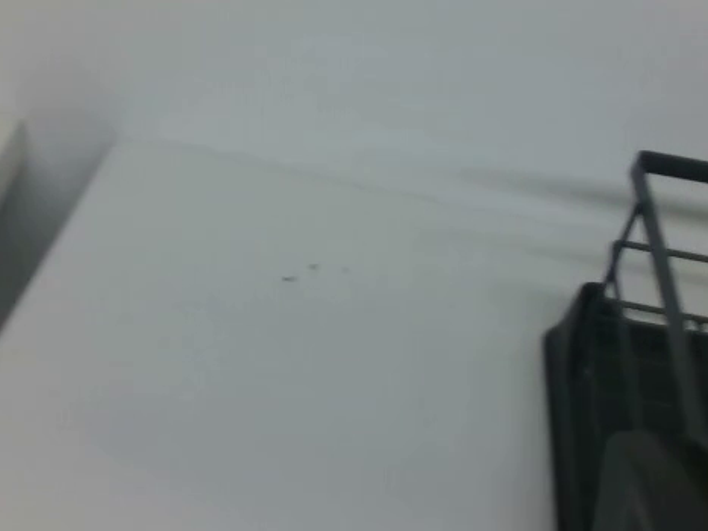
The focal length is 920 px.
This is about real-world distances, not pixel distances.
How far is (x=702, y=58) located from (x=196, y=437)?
34.9cm

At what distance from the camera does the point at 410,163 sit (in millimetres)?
608

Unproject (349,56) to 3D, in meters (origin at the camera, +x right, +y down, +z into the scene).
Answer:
(-0.003, -0.126, 0.559)

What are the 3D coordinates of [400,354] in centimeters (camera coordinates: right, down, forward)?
(2.6, 5.0, 51.7)

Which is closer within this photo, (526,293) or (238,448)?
(238,448)

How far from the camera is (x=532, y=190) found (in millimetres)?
609

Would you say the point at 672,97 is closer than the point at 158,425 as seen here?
No

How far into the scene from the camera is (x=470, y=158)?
59.9 cm

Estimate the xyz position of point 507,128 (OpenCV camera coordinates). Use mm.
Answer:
(95, -85, 579)

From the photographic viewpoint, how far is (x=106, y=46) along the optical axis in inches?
22.70

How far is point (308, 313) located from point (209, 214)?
10.1cm

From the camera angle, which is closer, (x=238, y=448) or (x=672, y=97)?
(x=238, y=448)

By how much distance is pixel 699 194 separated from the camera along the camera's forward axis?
0.590 meters

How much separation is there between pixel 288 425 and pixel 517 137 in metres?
0.241

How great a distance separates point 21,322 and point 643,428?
1.089ft

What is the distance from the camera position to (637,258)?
2.013 feet

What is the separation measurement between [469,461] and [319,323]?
11.7 cm

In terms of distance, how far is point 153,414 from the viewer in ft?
1.502

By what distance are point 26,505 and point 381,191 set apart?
0.313 m

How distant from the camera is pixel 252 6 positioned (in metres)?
0.545

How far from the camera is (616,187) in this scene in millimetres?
600
